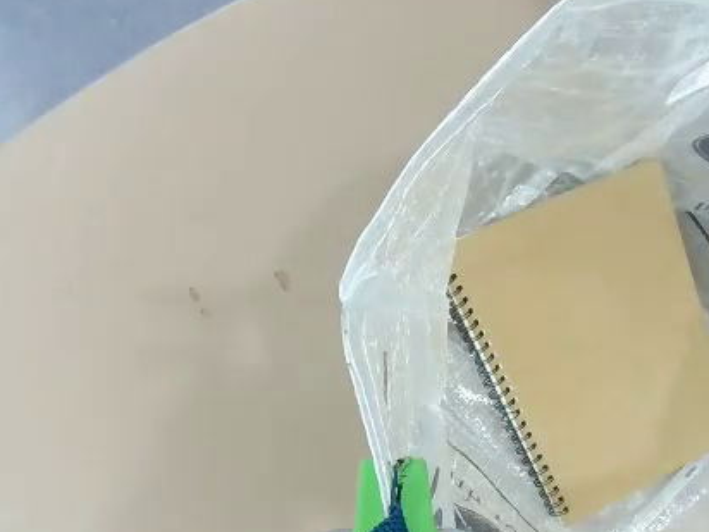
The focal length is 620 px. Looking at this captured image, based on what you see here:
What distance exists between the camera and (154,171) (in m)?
0.407

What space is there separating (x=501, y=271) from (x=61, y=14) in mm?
1532

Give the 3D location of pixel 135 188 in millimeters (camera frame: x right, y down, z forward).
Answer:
(-150, -54, 406)

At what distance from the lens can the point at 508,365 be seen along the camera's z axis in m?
0.275

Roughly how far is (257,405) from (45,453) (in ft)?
0.540

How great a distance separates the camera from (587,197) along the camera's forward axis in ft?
0.889

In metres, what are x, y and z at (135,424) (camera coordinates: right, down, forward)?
(-0.150, 0.104, 0.396)

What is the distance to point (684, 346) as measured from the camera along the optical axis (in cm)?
27.8

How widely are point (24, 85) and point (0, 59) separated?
0.411ft

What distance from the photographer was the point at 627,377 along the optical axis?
10.92 inches

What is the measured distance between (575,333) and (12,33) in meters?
1.636

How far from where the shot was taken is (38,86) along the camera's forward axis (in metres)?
1.381

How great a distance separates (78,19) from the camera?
54.64 inches

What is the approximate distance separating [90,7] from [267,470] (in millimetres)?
1410

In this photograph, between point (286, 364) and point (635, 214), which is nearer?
point (635, 214)

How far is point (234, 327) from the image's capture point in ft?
1.310

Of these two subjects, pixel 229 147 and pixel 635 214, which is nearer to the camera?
pixel 635 214

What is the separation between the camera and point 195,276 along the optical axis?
402mm

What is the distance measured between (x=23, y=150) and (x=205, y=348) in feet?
0.665

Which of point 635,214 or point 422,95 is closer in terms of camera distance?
point 635,214

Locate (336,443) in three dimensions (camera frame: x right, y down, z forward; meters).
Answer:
(-0.013, 0.115, 0.394)
